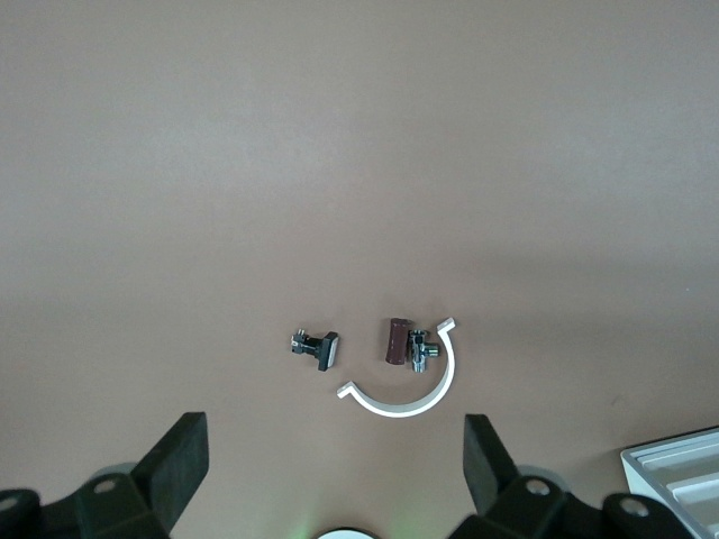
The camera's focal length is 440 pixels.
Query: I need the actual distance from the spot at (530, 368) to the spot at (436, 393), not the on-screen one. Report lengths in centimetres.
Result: Roughly 14.2 centimetres.
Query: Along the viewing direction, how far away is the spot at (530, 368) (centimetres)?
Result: Roughly 62.8 centimetres.
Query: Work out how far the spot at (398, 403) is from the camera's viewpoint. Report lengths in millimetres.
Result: Roughly 649 millimetres.
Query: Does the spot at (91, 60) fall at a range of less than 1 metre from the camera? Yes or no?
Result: Yes.
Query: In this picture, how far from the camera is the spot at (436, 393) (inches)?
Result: Roughly 24.7 inches.
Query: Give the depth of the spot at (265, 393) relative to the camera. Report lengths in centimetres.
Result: Roughly 65.9 centimetres.
